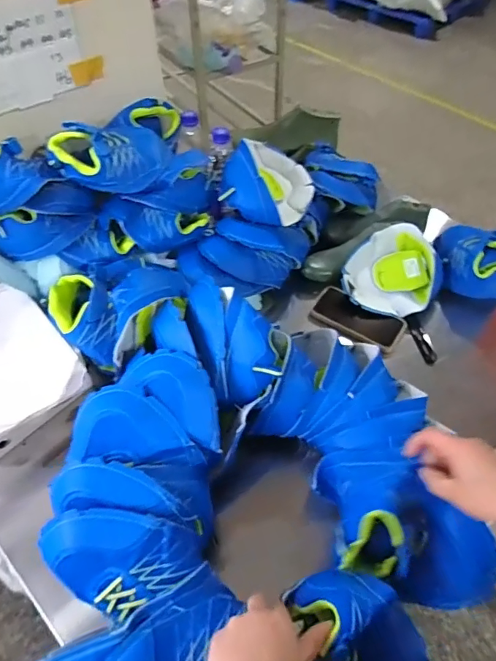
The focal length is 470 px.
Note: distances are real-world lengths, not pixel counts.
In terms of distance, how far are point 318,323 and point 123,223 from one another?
0.372m

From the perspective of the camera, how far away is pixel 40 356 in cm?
67.7

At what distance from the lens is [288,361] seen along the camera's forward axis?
61.7cm

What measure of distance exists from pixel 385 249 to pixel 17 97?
651 millimetres

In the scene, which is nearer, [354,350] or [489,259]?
[354,350]

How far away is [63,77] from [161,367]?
0.509m

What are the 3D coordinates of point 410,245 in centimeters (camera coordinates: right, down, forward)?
(30.7, -16.1, 86.2)

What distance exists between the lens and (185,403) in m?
0.553

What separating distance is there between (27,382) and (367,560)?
0.487 m

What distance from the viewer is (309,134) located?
3.812ft

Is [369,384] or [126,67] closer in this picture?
[369,384]

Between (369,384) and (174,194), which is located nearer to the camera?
(369,384)

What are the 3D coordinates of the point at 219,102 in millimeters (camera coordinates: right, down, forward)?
(-95, -786, 1624)

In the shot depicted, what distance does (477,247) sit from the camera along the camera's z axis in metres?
0.822

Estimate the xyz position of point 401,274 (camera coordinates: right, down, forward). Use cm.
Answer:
(28.5, -10.4, 85.1)

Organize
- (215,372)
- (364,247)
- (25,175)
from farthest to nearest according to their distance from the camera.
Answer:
(364,247) > (25,175) > (215,372)

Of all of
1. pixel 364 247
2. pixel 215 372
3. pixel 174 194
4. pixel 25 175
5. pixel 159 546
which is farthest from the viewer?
pixel 364 247

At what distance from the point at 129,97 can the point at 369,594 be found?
84.7cm

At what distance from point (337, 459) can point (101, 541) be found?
282mm

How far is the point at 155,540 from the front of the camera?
48.5cm

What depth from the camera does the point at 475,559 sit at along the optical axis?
19.17 inches

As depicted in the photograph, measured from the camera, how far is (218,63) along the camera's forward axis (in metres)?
1.323

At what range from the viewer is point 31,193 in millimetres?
685
